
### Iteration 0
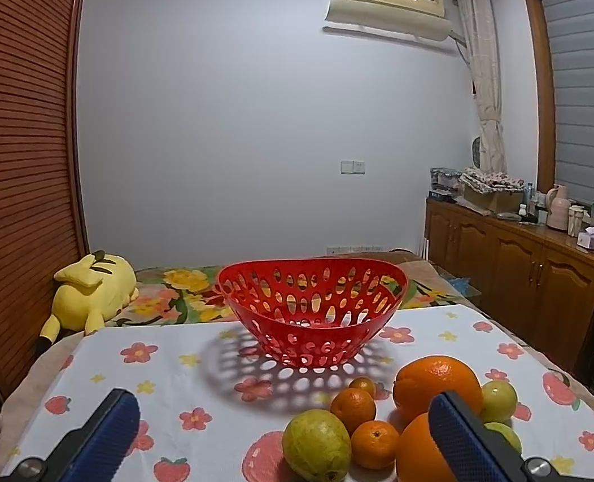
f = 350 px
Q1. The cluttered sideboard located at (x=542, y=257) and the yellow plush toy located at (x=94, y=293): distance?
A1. 1818mm


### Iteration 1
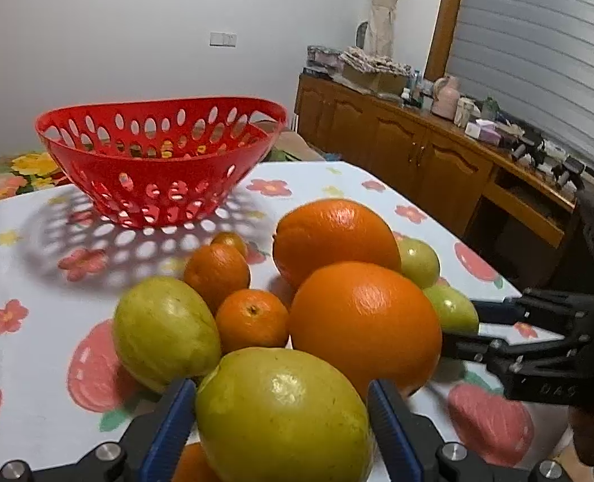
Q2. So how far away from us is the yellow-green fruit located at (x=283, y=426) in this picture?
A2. 90mm

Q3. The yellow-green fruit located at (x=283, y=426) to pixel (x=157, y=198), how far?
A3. 210mm

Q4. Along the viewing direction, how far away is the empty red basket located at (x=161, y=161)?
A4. 214mm


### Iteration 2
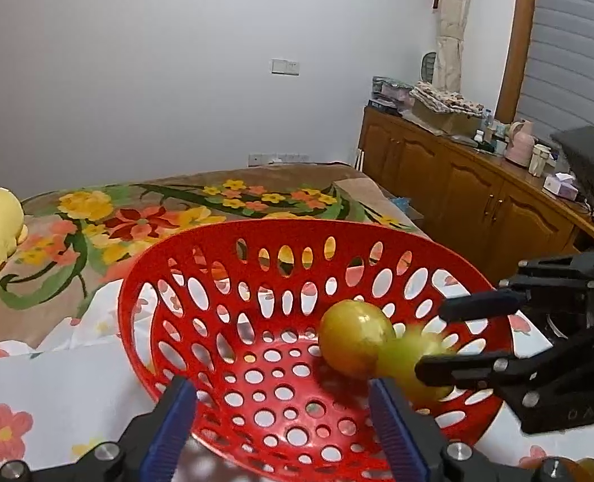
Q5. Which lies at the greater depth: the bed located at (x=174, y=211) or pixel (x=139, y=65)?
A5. Pixel (x=139, y=65)

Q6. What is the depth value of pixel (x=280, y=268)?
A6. 306mm


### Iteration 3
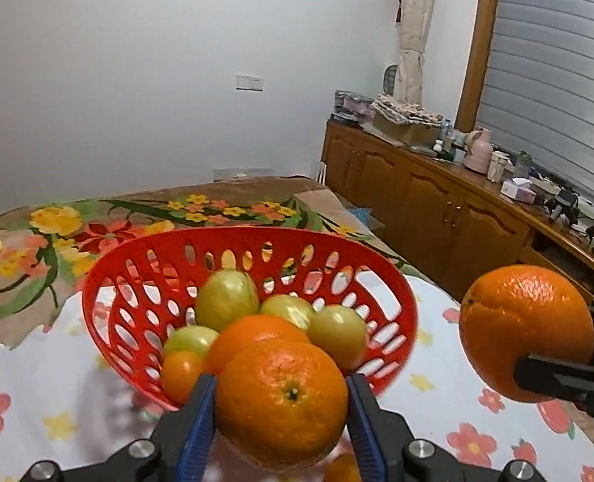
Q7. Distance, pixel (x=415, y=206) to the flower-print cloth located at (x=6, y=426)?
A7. 1763mm

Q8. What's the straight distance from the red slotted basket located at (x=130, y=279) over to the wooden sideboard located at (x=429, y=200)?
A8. 1573mm

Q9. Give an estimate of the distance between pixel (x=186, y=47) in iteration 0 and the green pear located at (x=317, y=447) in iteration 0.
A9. 2299mm

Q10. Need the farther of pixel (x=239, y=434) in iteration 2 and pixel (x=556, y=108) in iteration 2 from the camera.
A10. Pixel (x=556, y=108) in iteration 2

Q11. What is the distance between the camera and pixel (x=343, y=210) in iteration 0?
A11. 2355mm

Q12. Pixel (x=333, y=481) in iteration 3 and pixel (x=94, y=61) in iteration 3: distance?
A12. 1998mm

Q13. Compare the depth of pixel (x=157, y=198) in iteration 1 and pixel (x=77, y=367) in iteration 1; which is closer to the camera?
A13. Pixel (x=77, y=367) in iteration 1

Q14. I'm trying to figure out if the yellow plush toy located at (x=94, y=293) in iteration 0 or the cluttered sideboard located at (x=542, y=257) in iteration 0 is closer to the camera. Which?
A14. The yellow plush toy

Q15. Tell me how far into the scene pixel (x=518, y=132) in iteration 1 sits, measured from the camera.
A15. 1416mm

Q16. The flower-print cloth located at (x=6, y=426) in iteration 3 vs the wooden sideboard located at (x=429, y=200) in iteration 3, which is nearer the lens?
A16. The flower-print cloth

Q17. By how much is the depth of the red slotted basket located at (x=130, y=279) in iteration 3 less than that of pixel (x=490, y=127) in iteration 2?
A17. 1360mm

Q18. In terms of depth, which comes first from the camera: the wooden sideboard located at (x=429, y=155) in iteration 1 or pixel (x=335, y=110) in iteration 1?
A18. The wooden sideboard located at (x=429, y=155) in iteration 1

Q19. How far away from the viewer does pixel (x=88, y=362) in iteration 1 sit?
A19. 172mm

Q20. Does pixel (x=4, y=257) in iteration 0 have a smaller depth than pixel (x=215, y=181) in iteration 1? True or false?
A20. False

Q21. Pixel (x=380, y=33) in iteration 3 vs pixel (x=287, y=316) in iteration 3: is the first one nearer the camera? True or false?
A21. False

